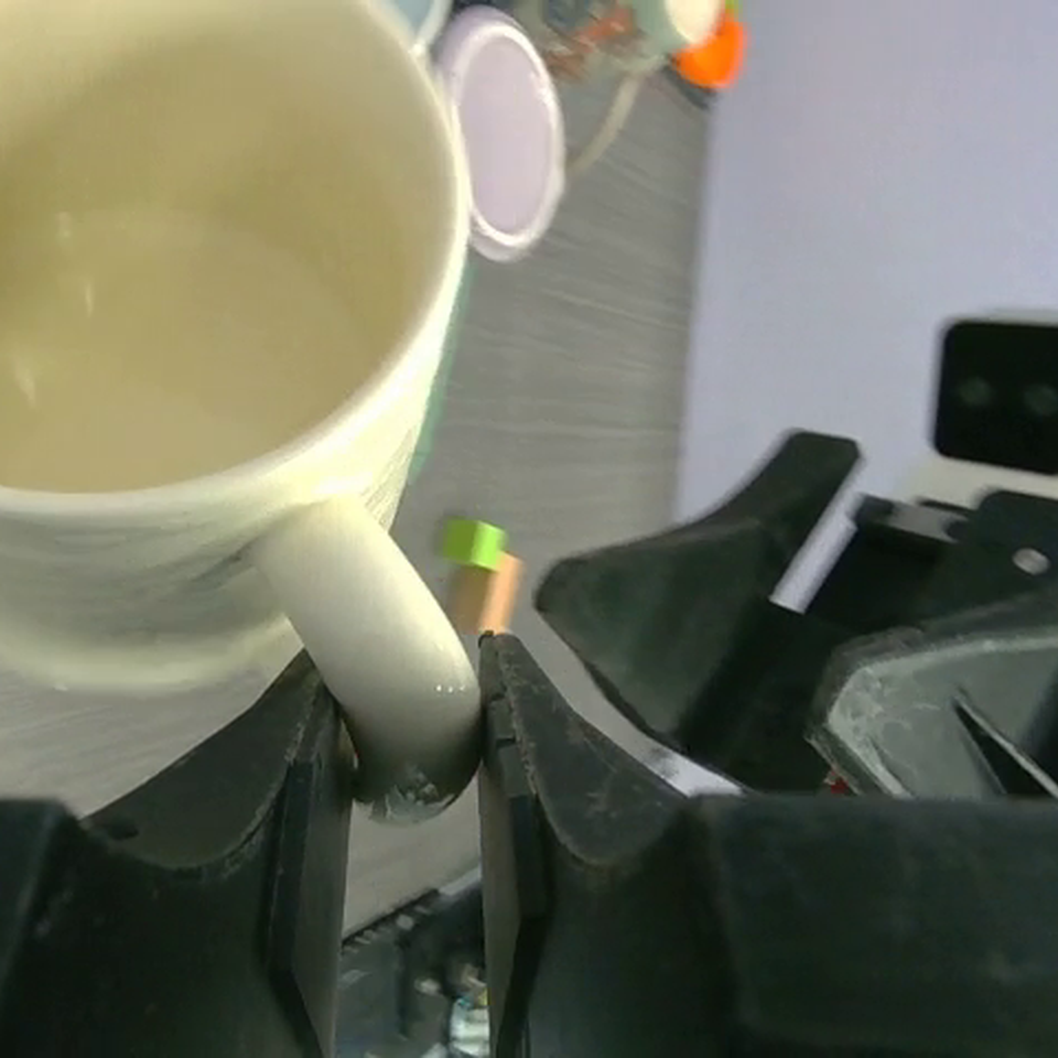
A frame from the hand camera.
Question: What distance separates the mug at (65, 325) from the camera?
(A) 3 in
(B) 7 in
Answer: (B)

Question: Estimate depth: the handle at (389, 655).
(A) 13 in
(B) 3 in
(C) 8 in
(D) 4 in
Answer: (D)

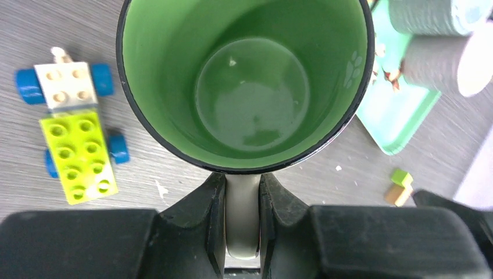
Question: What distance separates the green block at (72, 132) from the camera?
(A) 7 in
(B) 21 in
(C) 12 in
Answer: (A)

